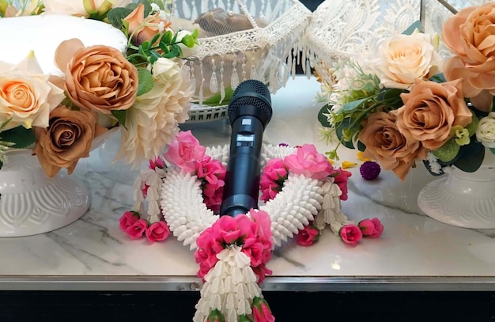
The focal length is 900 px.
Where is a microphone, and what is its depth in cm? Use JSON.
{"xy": [245, 147], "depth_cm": 116.1}
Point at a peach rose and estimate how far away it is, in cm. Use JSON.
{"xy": [97, 76], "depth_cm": 98.7}
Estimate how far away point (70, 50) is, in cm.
101.0
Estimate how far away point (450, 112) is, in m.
1.000
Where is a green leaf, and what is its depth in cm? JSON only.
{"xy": [218, 98], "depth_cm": 137.8}
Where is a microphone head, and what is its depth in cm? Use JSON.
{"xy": [251, 101], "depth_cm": 120.0}
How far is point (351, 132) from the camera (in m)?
1.099
